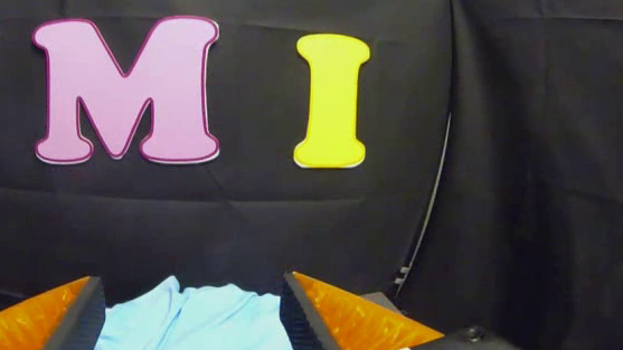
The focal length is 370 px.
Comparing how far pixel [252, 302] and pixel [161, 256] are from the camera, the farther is pixel [161, 256].
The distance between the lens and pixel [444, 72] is 0.82 metres.
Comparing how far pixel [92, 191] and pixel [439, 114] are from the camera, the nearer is pixel [92, 191].
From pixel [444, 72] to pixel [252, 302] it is 0.74 metres.
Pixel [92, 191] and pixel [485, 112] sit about 0.85 metres from each other.
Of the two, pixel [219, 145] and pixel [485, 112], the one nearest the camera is pixel [219, 145].
